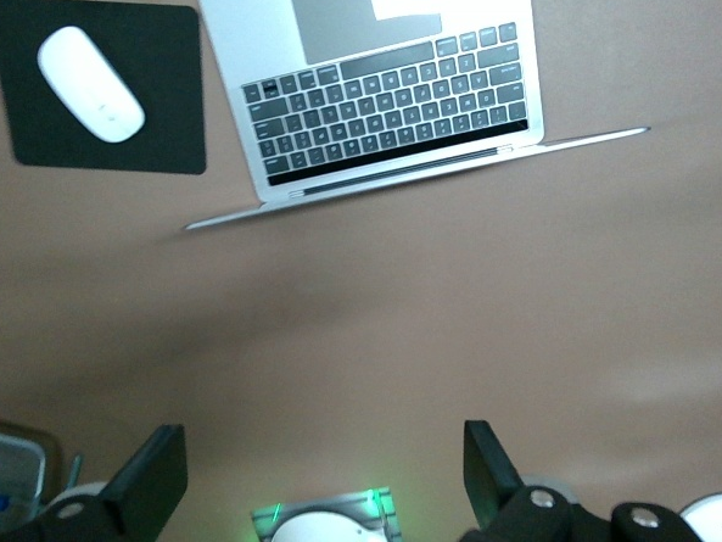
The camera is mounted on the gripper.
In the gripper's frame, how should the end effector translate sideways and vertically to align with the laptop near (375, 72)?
Right: 2.8 centimeters, up: 21.4 centimeters
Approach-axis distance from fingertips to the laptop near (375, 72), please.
~31.5 centimeters
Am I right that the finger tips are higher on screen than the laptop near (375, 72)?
No
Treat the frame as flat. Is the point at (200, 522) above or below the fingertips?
Below
